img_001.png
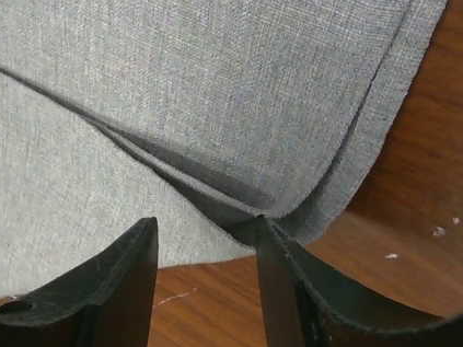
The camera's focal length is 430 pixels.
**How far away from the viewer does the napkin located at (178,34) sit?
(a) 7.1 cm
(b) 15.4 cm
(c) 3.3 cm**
(b) 15.4 cm

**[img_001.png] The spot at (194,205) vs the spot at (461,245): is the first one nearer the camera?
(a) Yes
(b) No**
(b) No

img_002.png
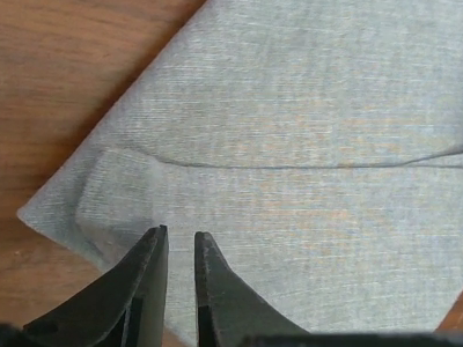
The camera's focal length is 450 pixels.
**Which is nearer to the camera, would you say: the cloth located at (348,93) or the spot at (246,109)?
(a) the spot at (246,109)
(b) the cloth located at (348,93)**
(a) the spot at (246,109)

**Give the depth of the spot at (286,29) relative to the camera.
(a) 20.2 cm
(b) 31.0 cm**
(a) 20.2 cm

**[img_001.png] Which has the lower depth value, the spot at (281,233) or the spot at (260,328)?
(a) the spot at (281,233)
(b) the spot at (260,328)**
(a) the spot at (281,233)

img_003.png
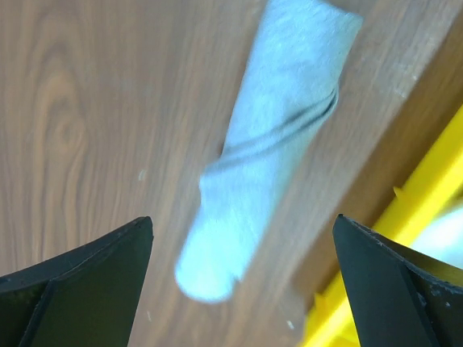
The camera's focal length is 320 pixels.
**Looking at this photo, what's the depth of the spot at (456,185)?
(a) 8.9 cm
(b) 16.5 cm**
(b) 16.5 cm

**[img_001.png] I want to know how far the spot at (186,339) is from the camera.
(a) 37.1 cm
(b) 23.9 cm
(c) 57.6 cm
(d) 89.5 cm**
(b) 23.9 cm

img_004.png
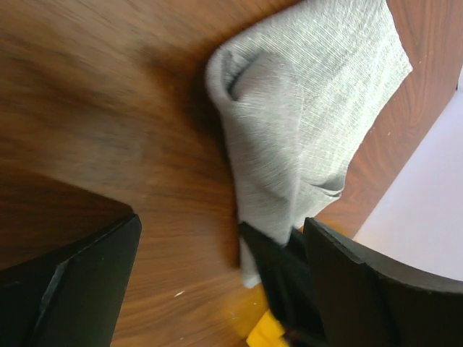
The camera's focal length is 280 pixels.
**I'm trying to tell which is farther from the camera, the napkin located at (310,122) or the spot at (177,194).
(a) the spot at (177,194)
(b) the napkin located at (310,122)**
(b) the napkin located at (310,122)

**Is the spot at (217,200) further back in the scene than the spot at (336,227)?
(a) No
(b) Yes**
(a) No

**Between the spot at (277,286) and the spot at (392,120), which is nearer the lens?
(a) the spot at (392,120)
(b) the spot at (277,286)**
(b) the spot at (277,286)

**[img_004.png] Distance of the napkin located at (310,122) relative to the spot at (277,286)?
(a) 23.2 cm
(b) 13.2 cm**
(b) 13.2 cm

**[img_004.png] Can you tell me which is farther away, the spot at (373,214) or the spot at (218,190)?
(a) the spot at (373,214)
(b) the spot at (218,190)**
(a) the spot at (373,214)

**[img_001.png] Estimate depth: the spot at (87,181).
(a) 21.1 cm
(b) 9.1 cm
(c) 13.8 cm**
(a) 21.1 cm

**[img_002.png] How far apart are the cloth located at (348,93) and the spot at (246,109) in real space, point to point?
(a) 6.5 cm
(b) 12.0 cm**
(a) 6.5 cm

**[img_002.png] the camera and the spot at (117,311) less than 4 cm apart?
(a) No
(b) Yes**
(a) No

